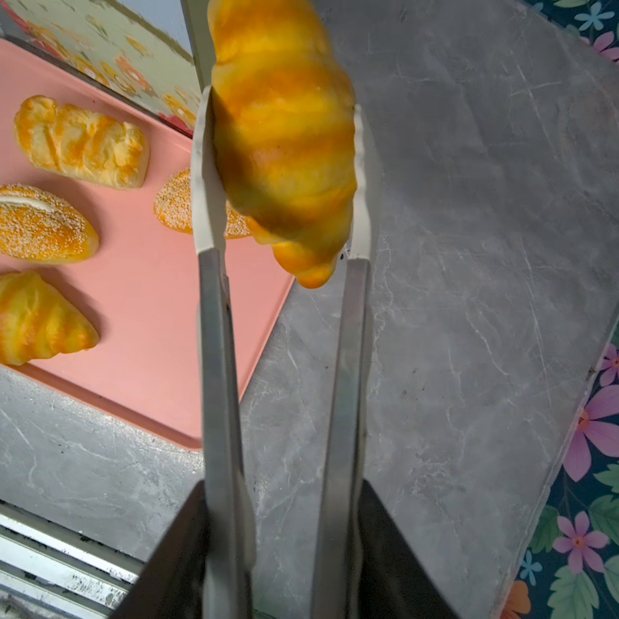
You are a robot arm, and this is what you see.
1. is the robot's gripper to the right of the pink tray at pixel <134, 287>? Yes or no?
yes
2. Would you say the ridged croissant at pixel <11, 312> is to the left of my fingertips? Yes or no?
yes
